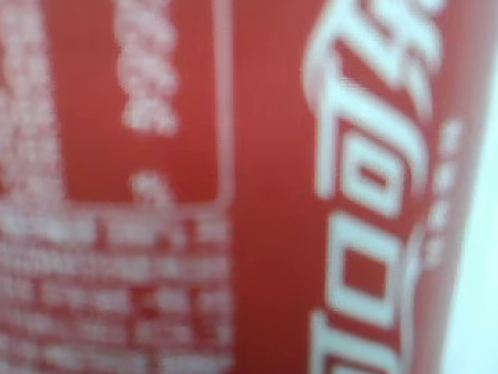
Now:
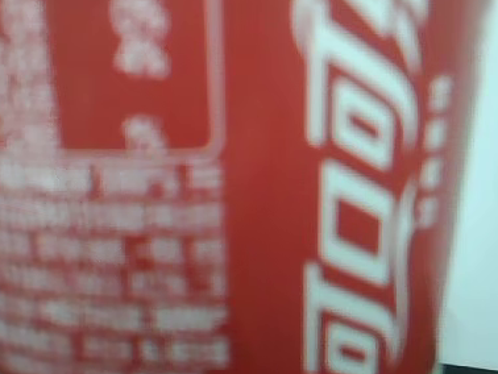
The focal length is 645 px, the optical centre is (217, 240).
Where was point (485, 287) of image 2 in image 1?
out of view
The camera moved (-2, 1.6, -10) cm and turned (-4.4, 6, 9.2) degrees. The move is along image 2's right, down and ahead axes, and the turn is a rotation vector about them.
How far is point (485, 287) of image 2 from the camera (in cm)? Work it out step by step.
Same point in image 1: out of view, so can't triangulate
Depth by eye ≈ 52.1 cm
